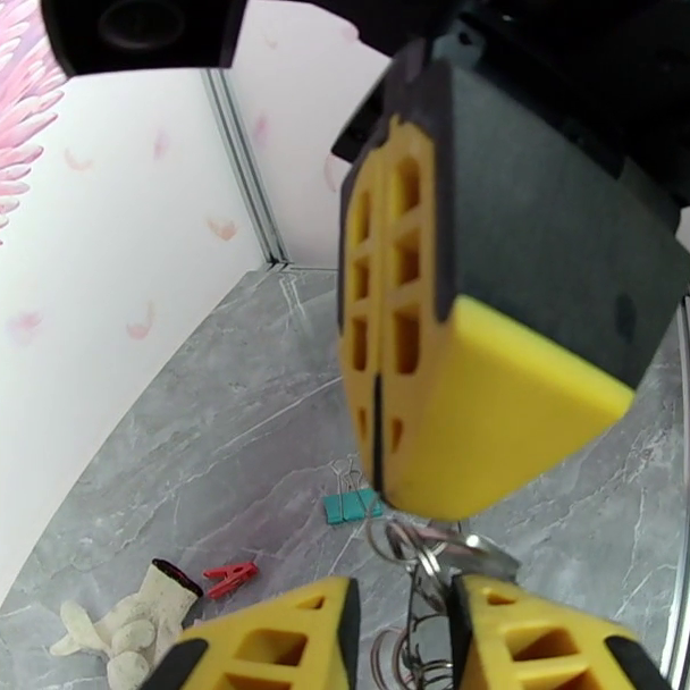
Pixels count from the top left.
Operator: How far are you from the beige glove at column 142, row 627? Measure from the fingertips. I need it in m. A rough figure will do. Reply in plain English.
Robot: The Euclidean distance from the gripper fingertips to the beige glove at column 142, row 627 is 0.40 m.
